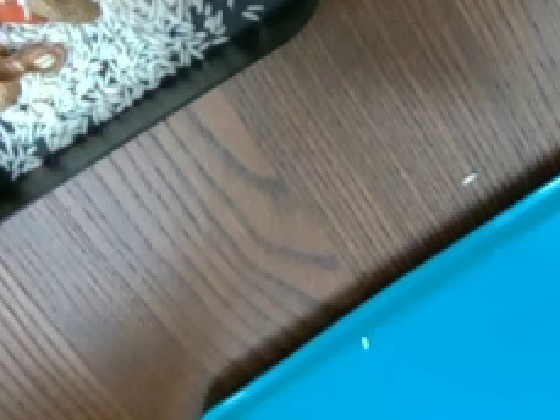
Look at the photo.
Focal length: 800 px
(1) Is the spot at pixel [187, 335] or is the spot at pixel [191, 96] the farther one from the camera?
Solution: the spot at pixel [187, 335]
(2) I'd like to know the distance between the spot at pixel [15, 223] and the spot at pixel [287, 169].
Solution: around 0.113 m
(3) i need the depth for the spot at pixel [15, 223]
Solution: around 0.339 m
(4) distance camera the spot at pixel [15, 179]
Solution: around 0.331 m
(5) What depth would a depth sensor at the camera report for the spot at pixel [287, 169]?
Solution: around 0.310 m
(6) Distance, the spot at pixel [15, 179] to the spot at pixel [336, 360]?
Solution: around 0.145 m
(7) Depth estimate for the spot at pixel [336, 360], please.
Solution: around 0.334 m
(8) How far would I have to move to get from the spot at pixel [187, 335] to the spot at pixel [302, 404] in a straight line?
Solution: around 0.057 m
